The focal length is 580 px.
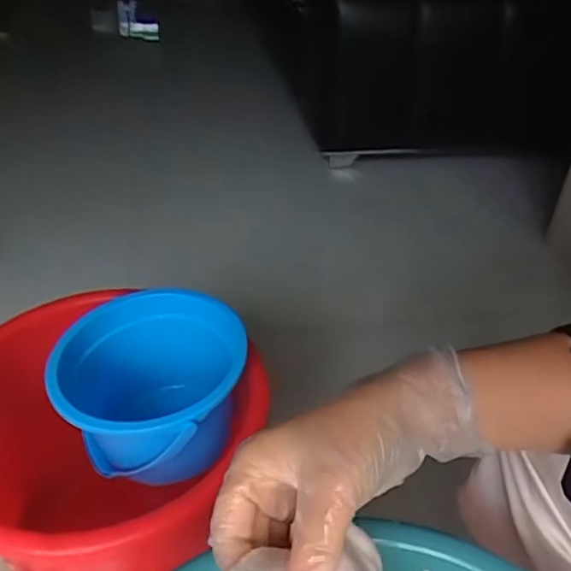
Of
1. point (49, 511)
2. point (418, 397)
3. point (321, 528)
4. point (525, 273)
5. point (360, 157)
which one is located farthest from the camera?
point (360, 157)

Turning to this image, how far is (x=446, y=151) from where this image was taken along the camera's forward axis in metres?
2.056

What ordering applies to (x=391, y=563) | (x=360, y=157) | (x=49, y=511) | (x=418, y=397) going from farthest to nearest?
(x=360, y=157)
(x=49, y=511)
(x=391, y=563)
(x=418, y=397)

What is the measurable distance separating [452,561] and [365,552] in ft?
0.443

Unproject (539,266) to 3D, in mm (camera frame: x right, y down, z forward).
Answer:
(631, -48, 1441)

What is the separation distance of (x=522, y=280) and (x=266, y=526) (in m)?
1.294

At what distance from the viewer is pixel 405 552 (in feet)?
1.270

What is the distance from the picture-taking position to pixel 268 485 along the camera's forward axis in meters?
0.277

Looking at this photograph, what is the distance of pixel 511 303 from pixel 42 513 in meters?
1.121

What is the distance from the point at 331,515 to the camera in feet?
0.820

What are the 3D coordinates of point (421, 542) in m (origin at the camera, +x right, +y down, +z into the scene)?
(0.091, 0.171, 0.386)

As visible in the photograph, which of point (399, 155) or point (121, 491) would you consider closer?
point (121, 491)

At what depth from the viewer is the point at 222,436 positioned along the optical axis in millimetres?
640

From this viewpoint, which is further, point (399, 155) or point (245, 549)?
point (399, 155)

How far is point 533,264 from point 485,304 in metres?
0.161

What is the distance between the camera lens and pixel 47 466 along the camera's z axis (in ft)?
2.330

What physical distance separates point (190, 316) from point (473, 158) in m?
1.756

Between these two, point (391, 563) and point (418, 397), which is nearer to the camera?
point (418, 397)

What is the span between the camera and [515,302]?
1411mm

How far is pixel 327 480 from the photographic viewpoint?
25.6 cm

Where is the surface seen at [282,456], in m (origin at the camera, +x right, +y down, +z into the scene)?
(-0.001, 0.081, 0.275)

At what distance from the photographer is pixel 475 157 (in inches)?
85.70

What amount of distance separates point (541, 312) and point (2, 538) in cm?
129.5
